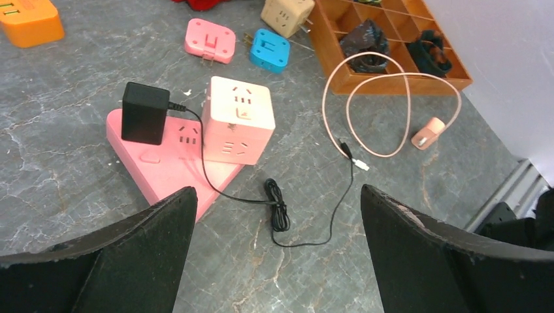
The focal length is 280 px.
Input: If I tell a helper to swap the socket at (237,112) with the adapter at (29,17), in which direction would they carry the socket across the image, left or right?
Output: Left
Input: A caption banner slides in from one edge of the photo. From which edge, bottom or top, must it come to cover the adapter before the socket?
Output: Top
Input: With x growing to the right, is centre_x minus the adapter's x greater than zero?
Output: Yes
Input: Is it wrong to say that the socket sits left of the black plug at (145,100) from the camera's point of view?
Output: Yes
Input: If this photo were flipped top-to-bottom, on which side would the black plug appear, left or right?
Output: Left
